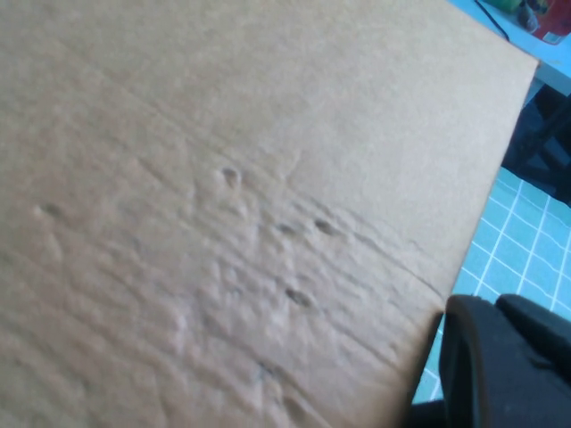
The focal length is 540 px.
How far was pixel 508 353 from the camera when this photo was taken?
3.50 inches

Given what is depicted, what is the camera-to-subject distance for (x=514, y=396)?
0.08 m

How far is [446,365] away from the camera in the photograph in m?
0.11

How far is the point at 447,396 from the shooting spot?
11.4 centimetres

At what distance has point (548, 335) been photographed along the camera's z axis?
0.09 m

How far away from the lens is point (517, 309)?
10.5 centimetres

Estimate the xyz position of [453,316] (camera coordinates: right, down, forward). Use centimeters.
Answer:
(3.3, 2.0, 11.0)

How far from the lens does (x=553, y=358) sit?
8.9 centimetres

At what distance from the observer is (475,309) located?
0.11 meters

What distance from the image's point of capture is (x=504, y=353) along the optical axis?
89 millimetres
